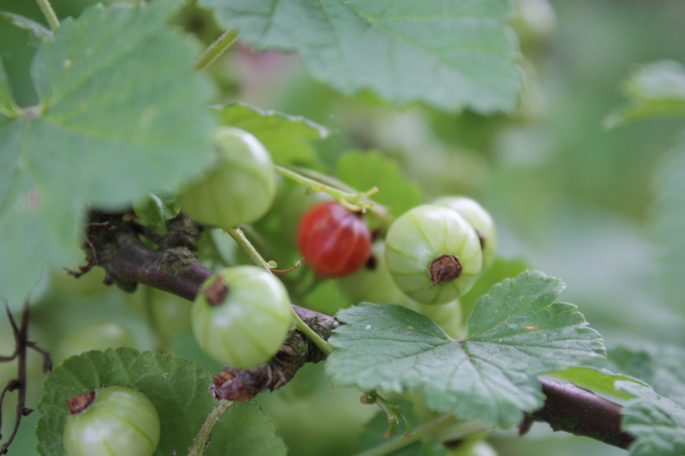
[INFO] direct distance the brown twig @ 298,350–the green leaf @ 474,360 (centimetres): 1.9
[INFO] the brown twig @ 298,350 depth value (centimetres): 9.5
